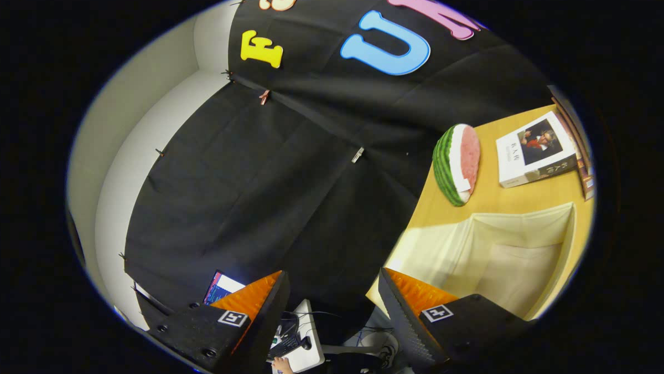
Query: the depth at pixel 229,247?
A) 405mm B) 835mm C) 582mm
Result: B
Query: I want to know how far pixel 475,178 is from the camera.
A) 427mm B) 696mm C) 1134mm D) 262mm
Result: A
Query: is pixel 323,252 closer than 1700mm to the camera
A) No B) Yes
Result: B
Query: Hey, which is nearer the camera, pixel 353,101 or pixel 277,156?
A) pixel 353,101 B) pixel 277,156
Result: A
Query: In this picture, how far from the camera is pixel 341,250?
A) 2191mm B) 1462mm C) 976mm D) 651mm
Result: C
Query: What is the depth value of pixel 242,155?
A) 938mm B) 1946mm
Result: A
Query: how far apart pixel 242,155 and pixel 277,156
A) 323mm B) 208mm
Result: B
